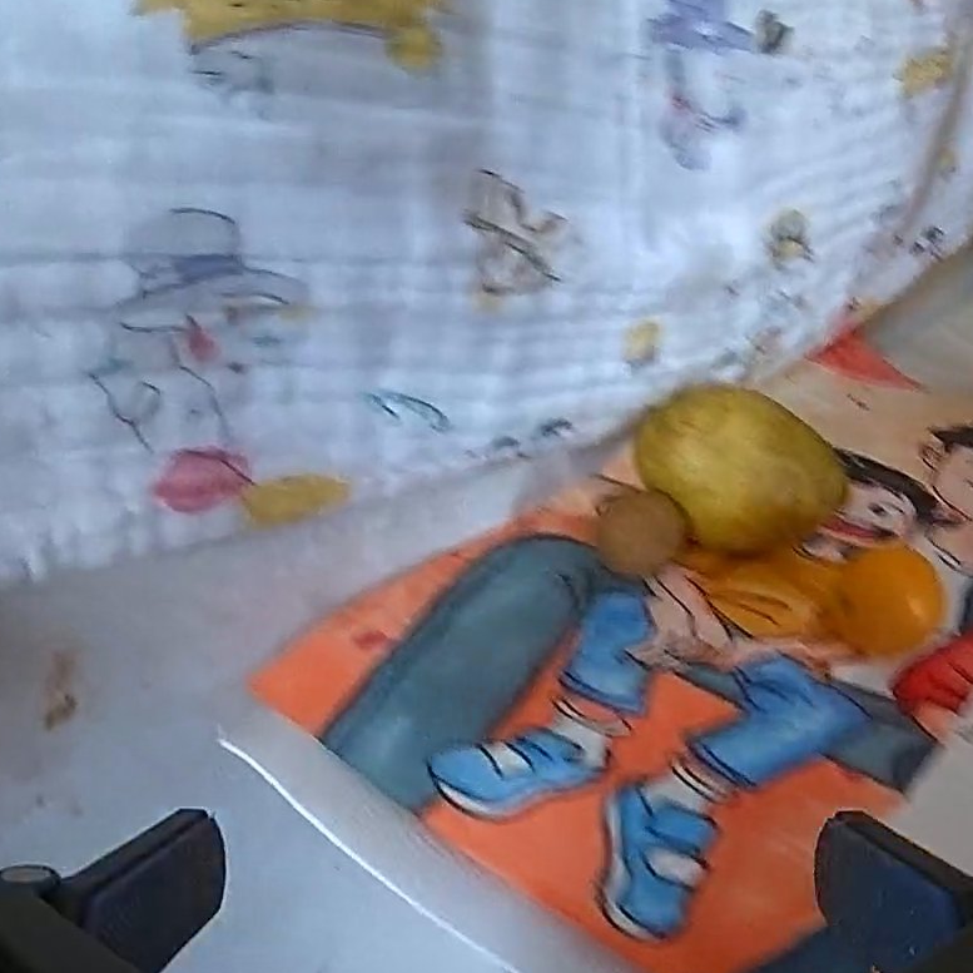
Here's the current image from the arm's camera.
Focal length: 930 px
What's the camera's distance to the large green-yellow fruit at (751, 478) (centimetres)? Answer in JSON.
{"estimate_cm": 27.7}

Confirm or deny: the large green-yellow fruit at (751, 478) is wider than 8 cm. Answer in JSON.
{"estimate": false}

